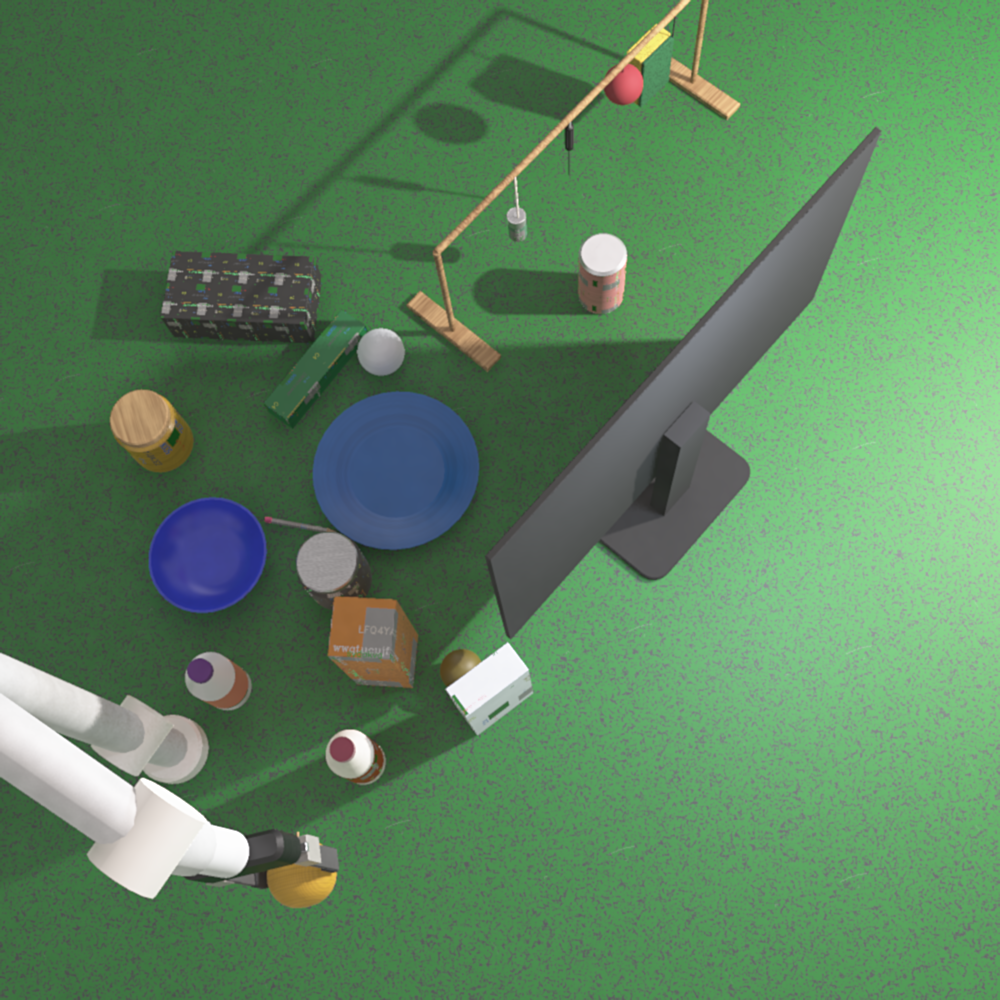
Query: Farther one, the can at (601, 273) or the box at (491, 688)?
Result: the can
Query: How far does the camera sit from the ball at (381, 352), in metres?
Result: around 1.7 m
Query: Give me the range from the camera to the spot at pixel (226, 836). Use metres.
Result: around 1.1 m
